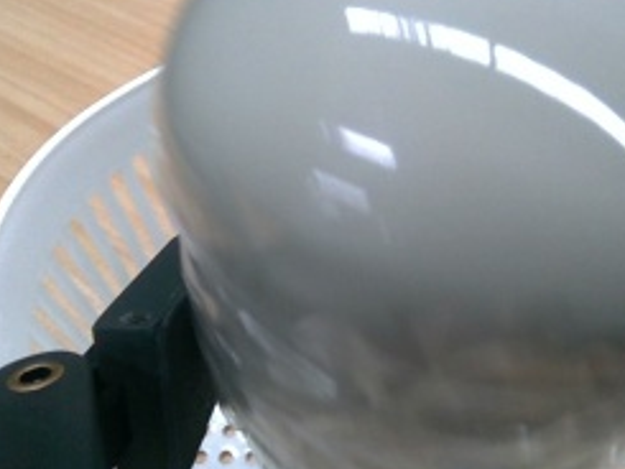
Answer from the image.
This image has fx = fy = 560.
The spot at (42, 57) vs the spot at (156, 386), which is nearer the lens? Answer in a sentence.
The spot at (156, 386) is in front.
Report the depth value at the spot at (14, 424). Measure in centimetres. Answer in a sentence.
The spot at (14, 424) sits about 5.9 centimeters away.
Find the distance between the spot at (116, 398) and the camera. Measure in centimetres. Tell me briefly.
About 7.1 centimeters from the camera.
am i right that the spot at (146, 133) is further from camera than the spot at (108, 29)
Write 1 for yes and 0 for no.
0
